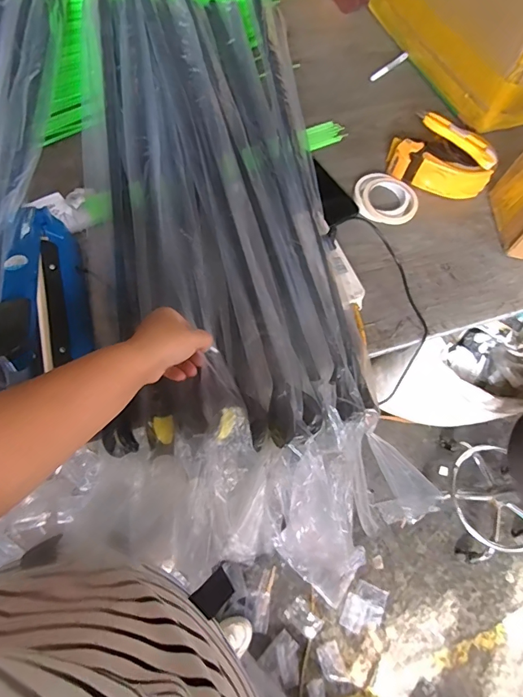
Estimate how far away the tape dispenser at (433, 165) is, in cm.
75.0
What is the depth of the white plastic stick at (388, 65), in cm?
90.3
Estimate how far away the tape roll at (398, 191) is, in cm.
72.7
